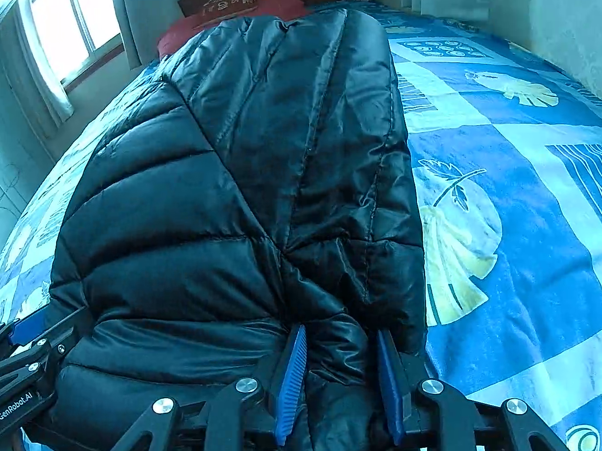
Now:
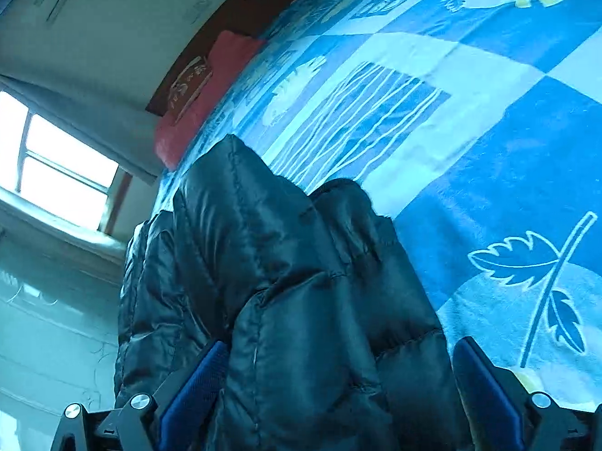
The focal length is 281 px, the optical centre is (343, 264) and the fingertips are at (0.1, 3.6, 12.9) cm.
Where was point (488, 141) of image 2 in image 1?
[445, 131]
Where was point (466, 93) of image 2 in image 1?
[445, 112]
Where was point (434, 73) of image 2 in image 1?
[435, 97]
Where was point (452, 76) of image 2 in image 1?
[443, 103]
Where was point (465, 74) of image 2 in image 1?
[451, 105]
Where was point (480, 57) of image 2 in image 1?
[464, 103]
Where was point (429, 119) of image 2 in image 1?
[420, 112]
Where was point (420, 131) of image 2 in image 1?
[412, 114]
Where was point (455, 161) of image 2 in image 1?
[425, 131]
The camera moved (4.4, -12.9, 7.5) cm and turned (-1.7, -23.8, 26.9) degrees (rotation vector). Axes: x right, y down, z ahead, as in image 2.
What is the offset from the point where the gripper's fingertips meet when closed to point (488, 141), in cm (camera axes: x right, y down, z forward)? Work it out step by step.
In image 1: (445, 131)
Lens distortion: too large to triangulate
Estimated depth ≈ 11.1 cm
Right of the camera ≈ 6.9 cm
Down from the camera ≈ -5.8 cm
From the fingertips = (right, down, depth) − fingertips = (6.9, -5.8, 11.1) − (0.1, 3.6, 12.9) = (6.8, -9.4, -1.8) cm
Between the fingers? no
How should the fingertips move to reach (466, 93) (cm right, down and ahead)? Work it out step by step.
In image 1: (445, 112)
Lens distortion: too large to triangulate
Estimated depth ≈ 12.6 cm
Right of the camera ≈ 6.9 cm
Down from the camera ≈ -9.7 cm
From the fingertips = (right, down, depth) − fingertips = (6.9, -9.7, 12.6) − (0.1, 3.6, 12.9) = (6.8, -13.3, -0.3) cm
Between the fingers? no
